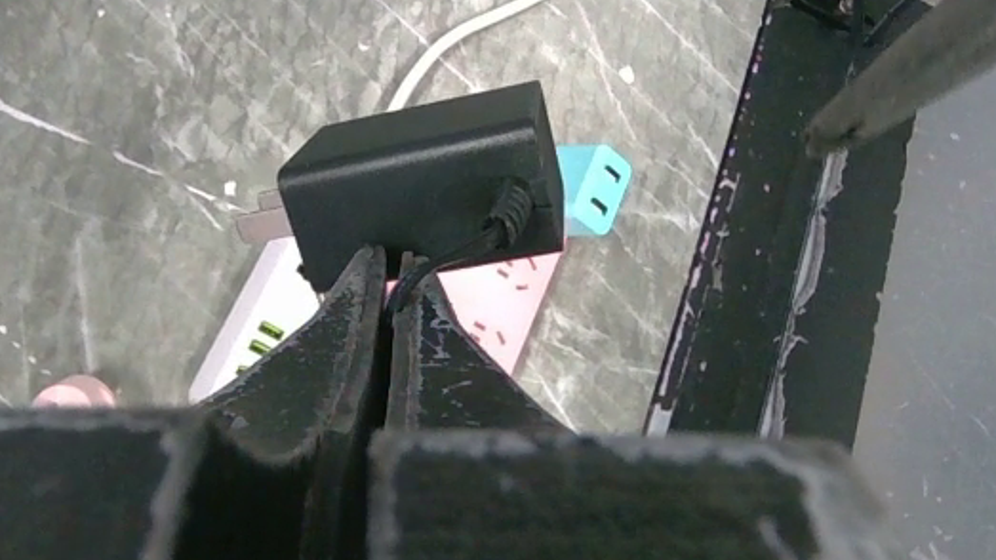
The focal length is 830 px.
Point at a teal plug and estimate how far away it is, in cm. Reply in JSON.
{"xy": [593, 168], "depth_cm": 38.7}
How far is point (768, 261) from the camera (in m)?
0.484
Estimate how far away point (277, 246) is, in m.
0.402
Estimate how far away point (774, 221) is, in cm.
49.2
